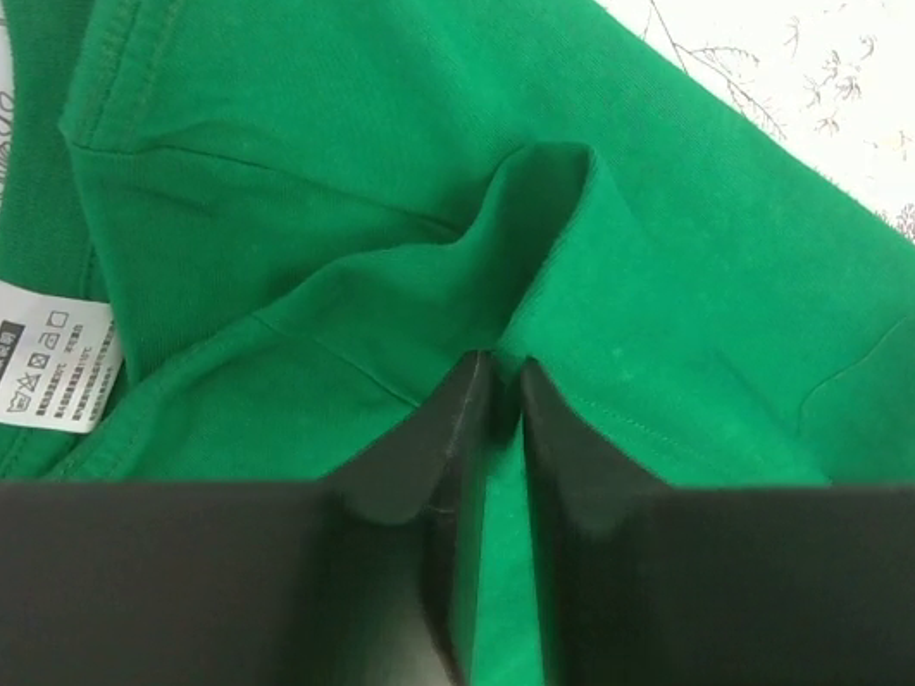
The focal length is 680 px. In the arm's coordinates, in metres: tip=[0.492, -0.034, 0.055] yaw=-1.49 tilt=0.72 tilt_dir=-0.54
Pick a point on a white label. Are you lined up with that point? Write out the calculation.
White label: at (43, 352)
Spot straight below the gripper: (485, 358)
Offset right in the image ≈ -0.087 m
Offset up in the image ≈ 0.011 m
Image right, in the arm's axes = (cos(yaw), sin(yaw)) = (cos(-1.49), sin(-1.49)) = (0.081, -0.997)
Image up, in the arm's axes = (-sin(yaw), cos(yaw)) = (0.997, 0.081)
Move = offset right × image right + offset up × image up = -0.087 × (0.081, -0.997) + 0.011 × (0.997, 0.081) = (0.004, 0.088) m
Goal = tip + move = (0.492, -0.034) + (0.004, 0.088) = (0.496, 0.054) m
Distance to move = √(0.004² + 0.088²) = 0.088 m
Lined up (within 0.02 m)? 0.088 ≥ 0.02, so no
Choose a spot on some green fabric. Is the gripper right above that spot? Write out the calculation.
Green fabric: at (357, 152)
Spot straight below the gripper: (485, 358)
Offset right in the image ≈ -0.022 m
Offset up in the image ≈ 0.046 m
Image right, in the arm's axes = (cos(yaw), sin(yaw)) = (cos(-1.49), sin(-1.49)) = (0.081, -0.997)
Image up, in the arm's axes = (-sin(yaw), cos(yaw)) = (0.997, 0.081)
Move = offset right × image right + offset up × image up = -0.022 × (0.081, -0.997) + 0.046 × (0.997, 0.081) = (0.044, 0.026) m
Goal = tip + move = (0.492, -0.034) + (0.044, 0.026) = (0.536, -0.008) m
Distance to move = √(0.044² + 0.026²) = 0.051 m
Lined up (within 0.02 m)? 0.051 ≥ 0.02, so no
